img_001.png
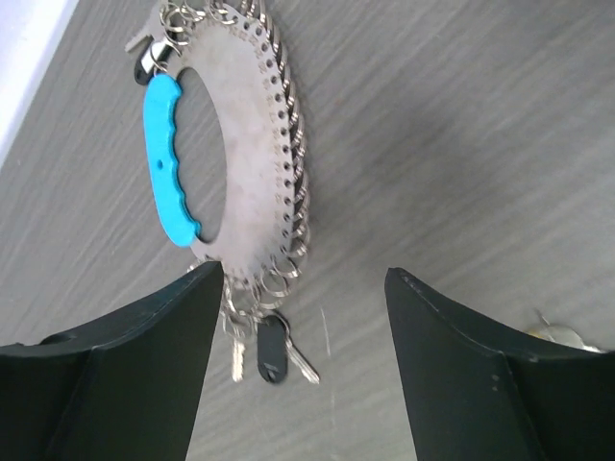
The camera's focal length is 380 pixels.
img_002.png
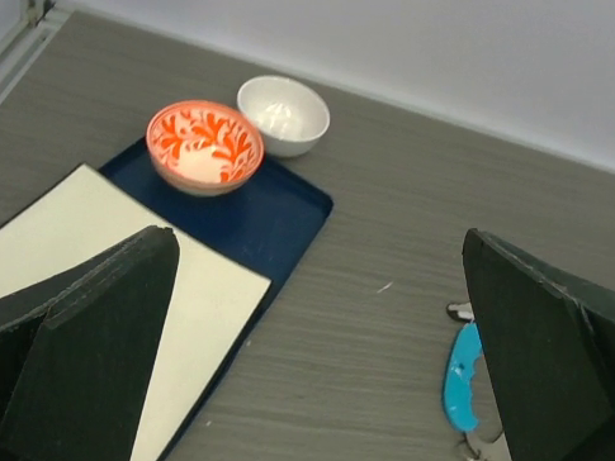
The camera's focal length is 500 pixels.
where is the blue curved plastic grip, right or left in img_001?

Left.

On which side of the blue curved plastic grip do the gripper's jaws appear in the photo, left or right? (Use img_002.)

Left.

